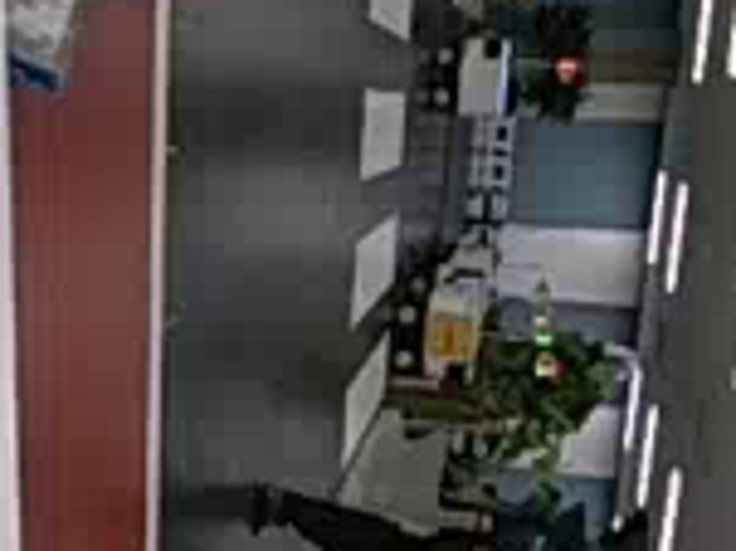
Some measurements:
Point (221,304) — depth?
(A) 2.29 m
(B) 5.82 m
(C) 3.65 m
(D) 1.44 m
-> (C)
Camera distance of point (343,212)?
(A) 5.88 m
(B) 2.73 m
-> (A)
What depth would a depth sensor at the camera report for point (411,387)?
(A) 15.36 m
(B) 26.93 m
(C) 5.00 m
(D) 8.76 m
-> (D)
